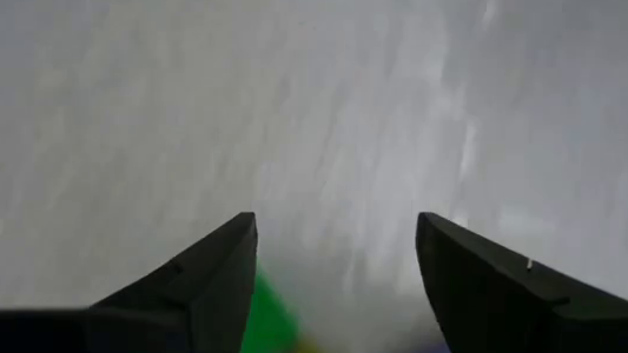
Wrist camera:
- Tell me the distance from the camera to the point at <182, 274>.
(A) 6.8 cm
(B) 0.9 cm
(C) 1.8 cm
(D) 3.5 cm
- A
- Give me the direct distance from the point at <361, 331> to the point at <192, 155>.
(A) 6.1 cm
(B) 11.0 cm
(C) 19.8 cm
(D) 35.7 cm
- B
- Distance of the point at <590, 198> from the lens?
(A) 32.8 cm
(B) 18.3 cm
- B
